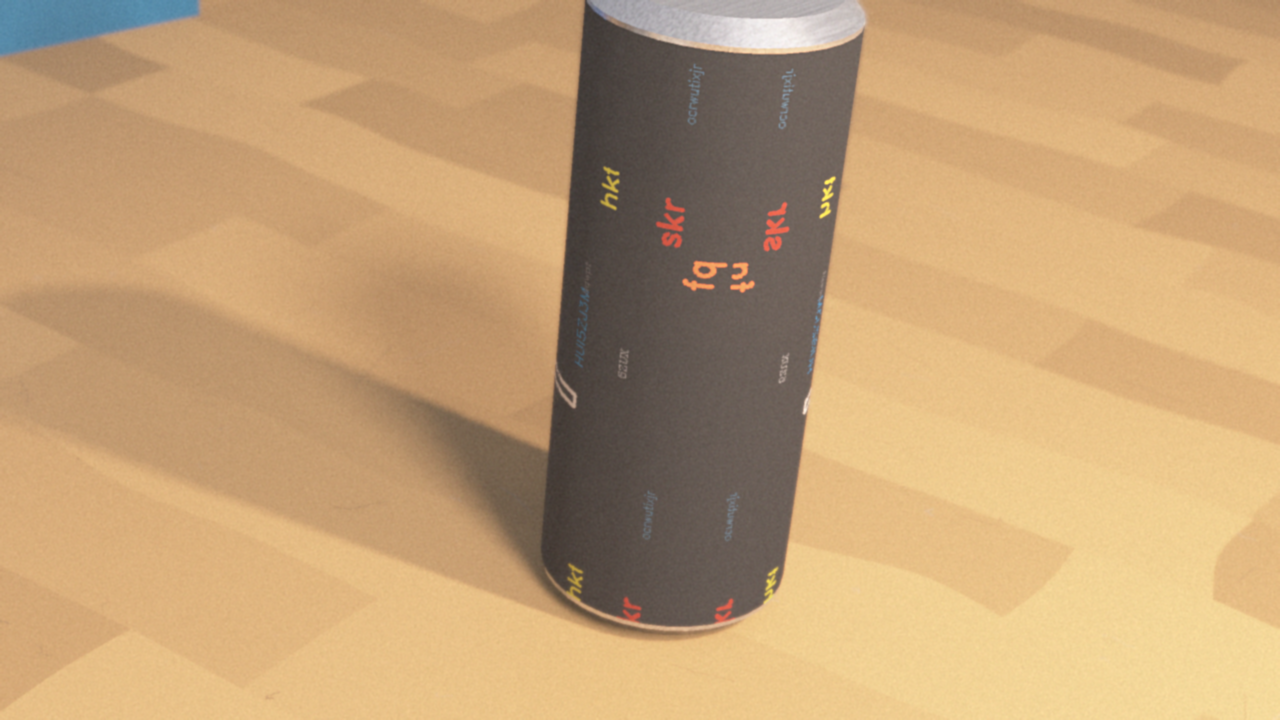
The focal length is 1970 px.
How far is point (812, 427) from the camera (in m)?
0.50
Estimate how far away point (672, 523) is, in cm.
39.5
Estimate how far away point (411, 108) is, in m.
0.67
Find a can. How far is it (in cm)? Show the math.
Location: (693, 300)
Edge pixels: (560, 301), (820, 322)
Size in the image = √((820 − 560)² + (322 − 301)²) = 261 px
True size ≈ 5.2 cm
Depth = focal length × true size ÷ size in the image = 1970 × 5.2 ÷ 261 = 39.2 cm
